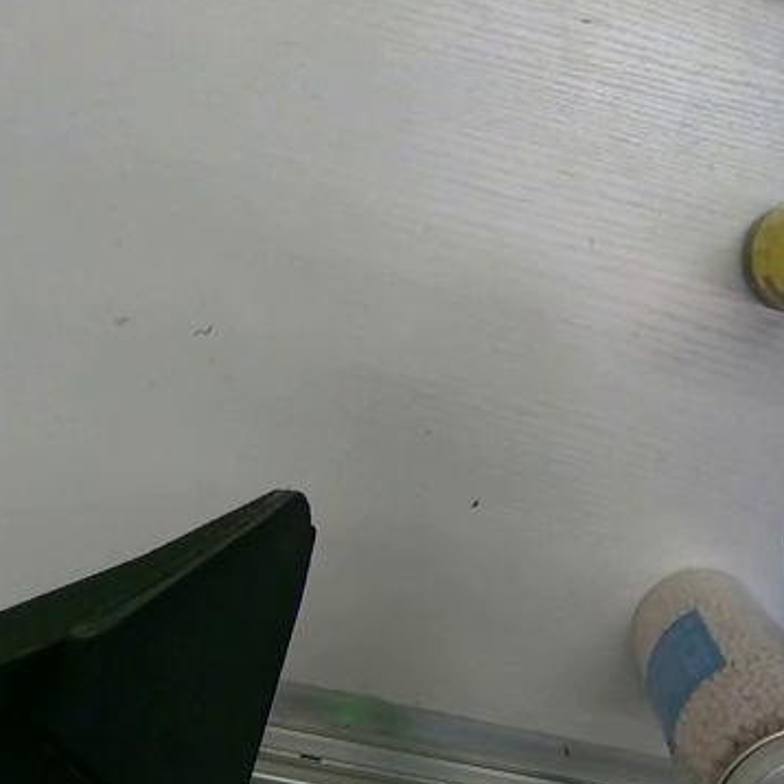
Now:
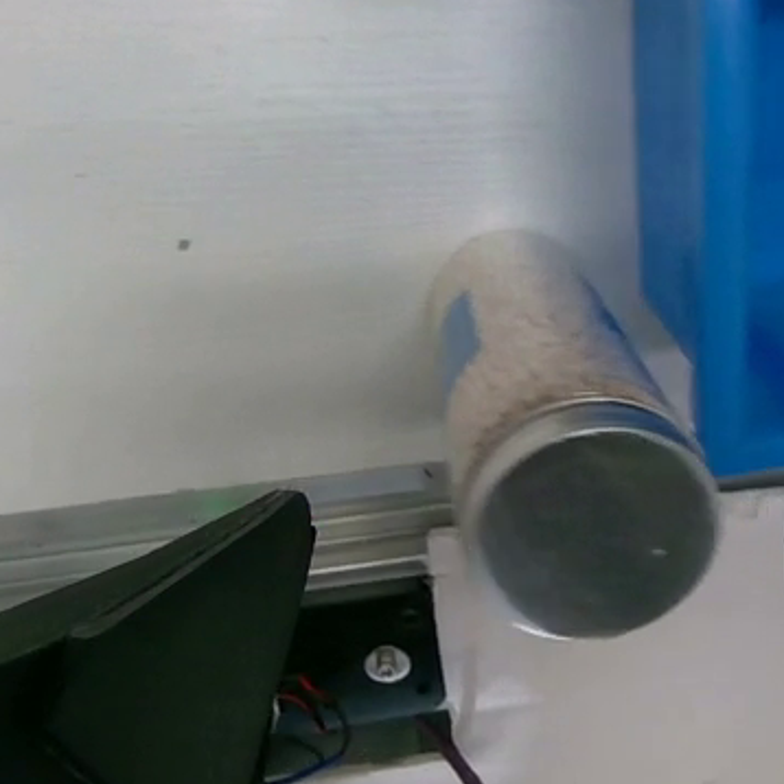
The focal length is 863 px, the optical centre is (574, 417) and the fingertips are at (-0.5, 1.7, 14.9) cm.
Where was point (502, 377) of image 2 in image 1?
[757, 692]
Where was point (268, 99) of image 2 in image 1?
[581, 423]
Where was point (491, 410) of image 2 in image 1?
[748, 716]
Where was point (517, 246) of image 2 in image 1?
[731, 588]
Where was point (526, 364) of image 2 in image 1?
[779, 688]
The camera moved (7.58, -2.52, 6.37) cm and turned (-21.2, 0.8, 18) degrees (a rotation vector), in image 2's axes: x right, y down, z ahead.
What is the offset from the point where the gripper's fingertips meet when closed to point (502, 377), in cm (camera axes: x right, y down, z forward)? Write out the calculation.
Same point in image 1: (757, 692)
Lens distortion: small
With the camera's turn undone = (757, 692) rotated by (21.2, -0.8, -18) degrees = (763, 304)
Shift in x = 763 - 502 = 261 px
Pixels from centre = 763 - 574 = 189 px
Depth = (focal length × move right - pixels from centre × move ahead) / shift = (863 × 7.58 - 189 × 6.37) / 261 = (6541.54 - 1203.93) / 261 = 5337.61 / 261 = 20.5 cm
Right of the camera = (x - centre x) × depth / focal length = (502 - 574) × 20.5 / 863 = -1.7 cm
Down from the camera = (y - centre y) × depth / focal length = (377 - 417) × 20.5 / 863 = -1.0 cm
Offset = (right, down, depth) - fingertips = (-1.7, -1.0, 20.5) - (-0.5, 1.7, 14.9) = (-1.2, -2.7, 5.6) cm
Would closing now pinch that exact spot? no
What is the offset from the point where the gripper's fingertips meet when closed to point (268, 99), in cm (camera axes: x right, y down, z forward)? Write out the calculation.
Same point in image 1: (581, 423)
Lens distortion: small
With the camera's turn undone = (581, 423) rotated by (21.2, -0.8, -18) degrees = (518, 94)
Shift in x = 518 - 268 = 250 px
Pixels from centre = 518 - 574 = -56 px
Depth = (focal length × move right - pixels from centre × move ahead) / shift = (863 × 7.58 - (-56) × 6.37) / 250 = (6541.54 - (-356.72)) / 250 = 6898.26 / 250 = 27.6 cm
Right of the camera ≈ -9.9 cm
Down from the camera ≈ -10.3 cm
Offset = (right, down, depth) - fingertips = (-9.9, -10.3, 27.6) - (-0.5, 1.7, 14.9) = (-9.4, -12.0, 12.7) cm
Would closing now pinch that exact spot? no
